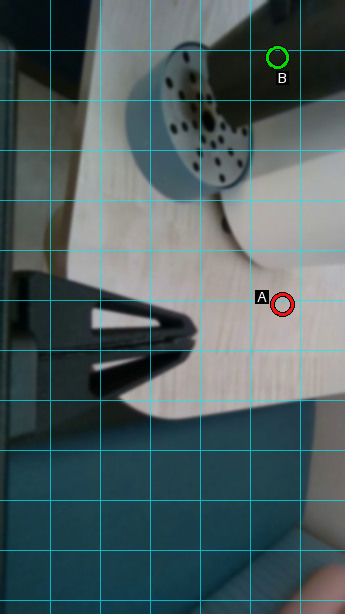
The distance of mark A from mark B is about 30 centimetres.
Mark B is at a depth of 20 centimetres.
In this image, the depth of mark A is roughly 44 centimetres.
